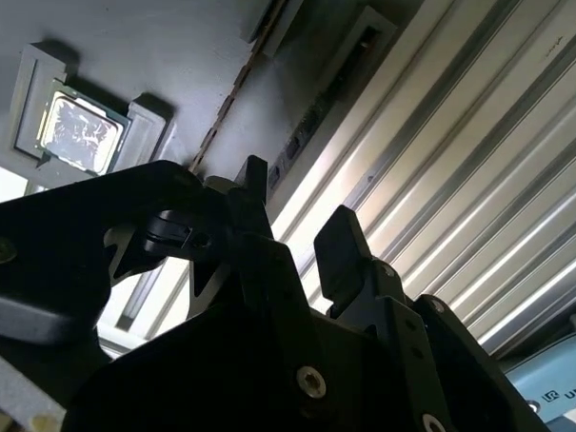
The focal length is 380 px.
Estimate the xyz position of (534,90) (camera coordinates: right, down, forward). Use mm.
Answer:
(121, -62, 184)

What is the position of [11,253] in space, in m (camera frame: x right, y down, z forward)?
(-0.048, 0.007, 0.064)

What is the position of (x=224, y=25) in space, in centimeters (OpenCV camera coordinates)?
(-2.8, -8.4, 16.4)

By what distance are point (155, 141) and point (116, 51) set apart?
0.043 metres

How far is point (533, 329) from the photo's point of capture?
26.2cm

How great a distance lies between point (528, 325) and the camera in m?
0.260

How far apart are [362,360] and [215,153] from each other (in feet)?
0.454

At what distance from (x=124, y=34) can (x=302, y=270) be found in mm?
160

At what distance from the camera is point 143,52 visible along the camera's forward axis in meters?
0.169

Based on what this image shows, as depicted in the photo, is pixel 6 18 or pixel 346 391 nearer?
pixel 346 391

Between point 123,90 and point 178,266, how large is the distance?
0.111m

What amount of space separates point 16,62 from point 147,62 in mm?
61

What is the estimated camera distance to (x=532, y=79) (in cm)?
18.1

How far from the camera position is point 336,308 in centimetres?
12.2

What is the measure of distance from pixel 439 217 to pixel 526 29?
3.97 inches

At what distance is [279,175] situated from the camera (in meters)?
0.195

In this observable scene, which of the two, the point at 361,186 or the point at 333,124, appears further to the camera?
the point at 361,186

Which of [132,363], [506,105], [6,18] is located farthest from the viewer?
[506,105]

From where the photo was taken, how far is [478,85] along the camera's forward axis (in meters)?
0.183

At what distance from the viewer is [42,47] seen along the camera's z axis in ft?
0.532

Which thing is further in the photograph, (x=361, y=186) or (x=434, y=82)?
(x=361, y=186)

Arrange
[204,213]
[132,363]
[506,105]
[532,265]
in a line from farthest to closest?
[532,265]
[506,105]
[204,213]
[132,363]

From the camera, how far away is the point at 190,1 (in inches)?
6.25
